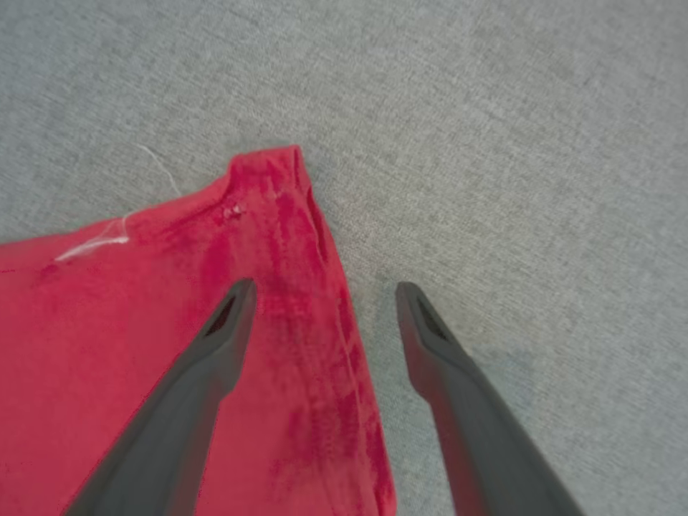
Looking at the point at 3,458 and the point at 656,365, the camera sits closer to the point at 3,458.
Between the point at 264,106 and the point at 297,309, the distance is 2.7in.
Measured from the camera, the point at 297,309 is 4.7in away.
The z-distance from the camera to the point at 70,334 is 4.2in.
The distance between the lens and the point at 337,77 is 4.6in.
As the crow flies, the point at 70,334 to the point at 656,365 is 8.5in.
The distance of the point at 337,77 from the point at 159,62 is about 2.3in.
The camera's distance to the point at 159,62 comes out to 4.3in.
